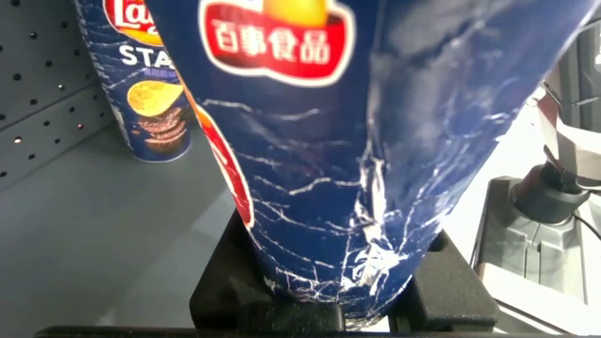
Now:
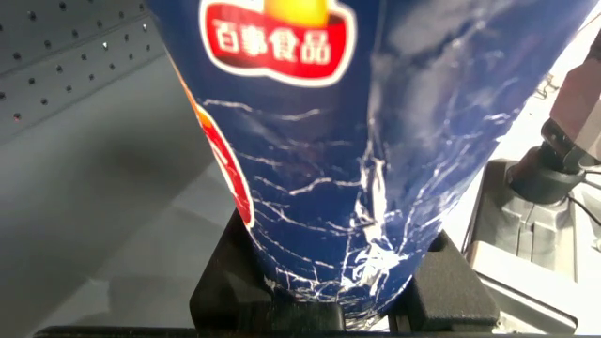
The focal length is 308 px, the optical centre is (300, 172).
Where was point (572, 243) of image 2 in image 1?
[580, 263]
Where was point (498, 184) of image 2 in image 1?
[502, 203]
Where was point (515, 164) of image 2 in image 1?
[518, 182]
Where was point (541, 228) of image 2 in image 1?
[547, 248]
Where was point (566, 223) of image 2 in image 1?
[573, 243]
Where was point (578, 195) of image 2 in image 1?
[586, 215]
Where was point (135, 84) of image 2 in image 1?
hidden
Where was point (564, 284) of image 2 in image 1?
[574, 305]
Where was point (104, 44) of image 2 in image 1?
hidden
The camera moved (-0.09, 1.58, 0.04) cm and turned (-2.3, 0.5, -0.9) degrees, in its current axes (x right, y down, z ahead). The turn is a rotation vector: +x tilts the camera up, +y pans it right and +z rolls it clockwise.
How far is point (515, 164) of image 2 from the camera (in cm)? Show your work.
In image 1: (518, 182)
Lens distortion: small
With the camera's turn undone = (518, 182) rotated by (2.3, -0.5, 0.9) degrees = (514, 173)
Shift in y = 173 - 164 = 9 px, too small to triangulate
Depth ~ 52.0 cm
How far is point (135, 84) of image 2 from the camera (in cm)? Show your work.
In image 1: hidden, so can't triangulate
Depth ~ 34.3 cm
